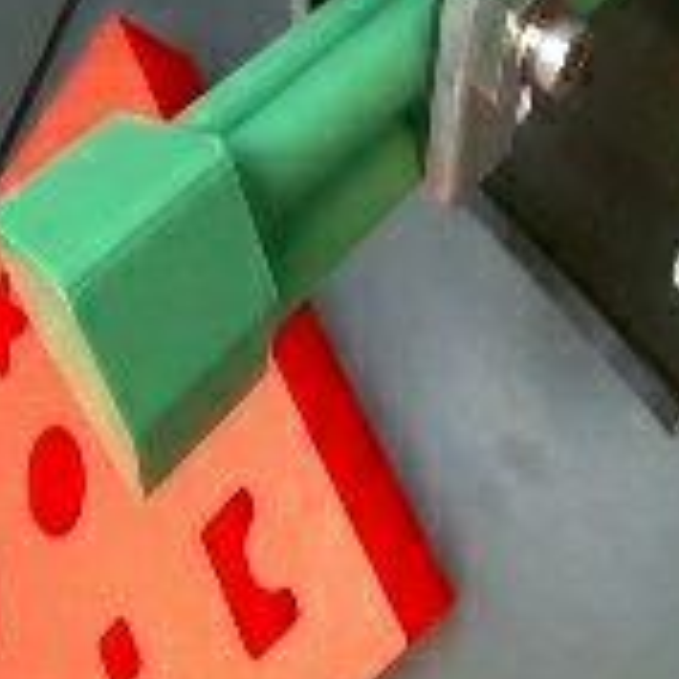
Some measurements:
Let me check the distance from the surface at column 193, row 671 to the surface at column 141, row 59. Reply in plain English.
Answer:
approx 18.8 cm
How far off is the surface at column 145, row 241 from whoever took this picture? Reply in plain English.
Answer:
The surface at column 145, row 241 sits about 9.3 cm away.
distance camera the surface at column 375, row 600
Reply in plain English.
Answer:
Estimated at 25.9 cm.
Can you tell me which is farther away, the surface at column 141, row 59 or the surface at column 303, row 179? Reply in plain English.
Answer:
the surface at column 141, row 59
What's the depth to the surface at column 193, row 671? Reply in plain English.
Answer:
29.3 cm or so.
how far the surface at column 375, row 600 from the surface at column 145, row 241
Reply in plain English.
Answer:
18.5 cm or so.
